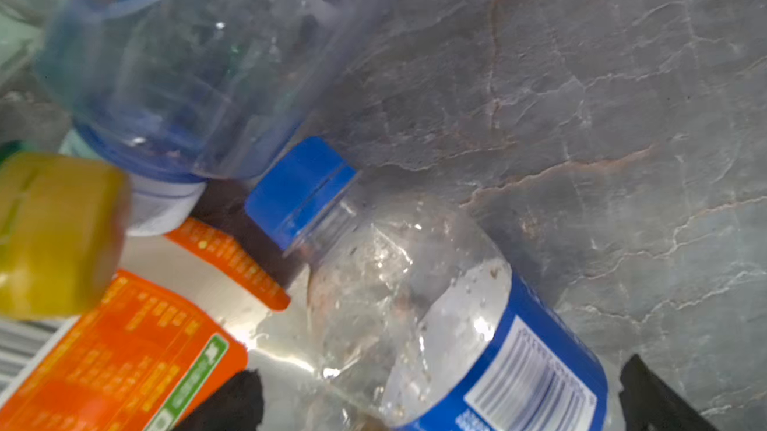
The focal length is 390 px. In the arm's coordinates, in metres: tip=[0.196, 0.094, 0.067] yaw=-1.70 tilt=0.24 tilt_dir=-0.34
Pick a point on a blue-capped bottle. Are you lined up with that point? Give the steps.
Blue-capped bottle: at (458, 346)
Going straight down, the gripper lands at: (436, 367)
Offset right in the image ≈ 0.006 m
Offset up in the image ≈ 0.005 m
Image right, in the arm's axes = (cos(yaw), sin(yaw)) = (cos(-1.70), sin(-1.70)) = (-0.129, -0.992)
Image up, in the arm's axes = (-sin(yaw), cos(yaw)) = (0.992, -0.129)
Move = offset right · image right + offset up · image up = 0.006 · (-0.129, -0.992) + 0.005 · (0.992, -0.129) = (0.004, -0.007) m
Target = tip + move = (0.196, 0.094) + (0.004, -0.007) = (0.200, 0.087) m
Length of the move = √(0.004² + (-0.007)²) = 0.008 m
Lined up (within 0.02 m)? 0.008 < 0.02, so yes
